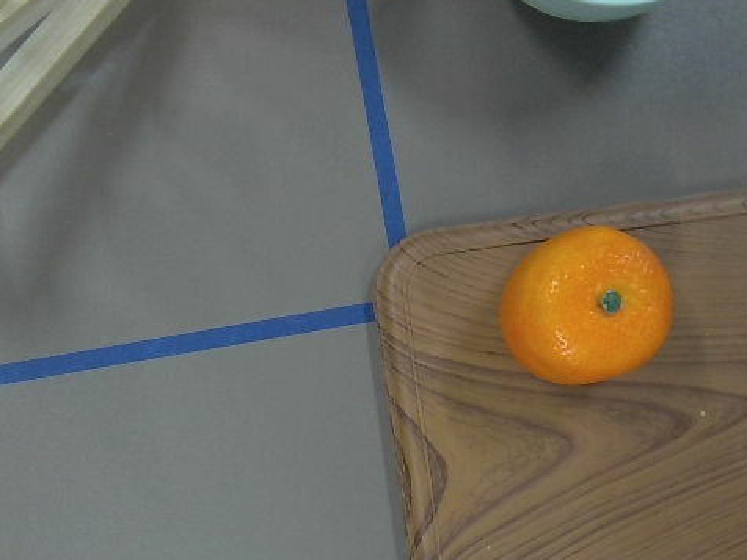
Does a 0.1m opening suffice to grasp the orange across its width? Yes
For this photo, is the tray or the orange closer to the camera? The orange
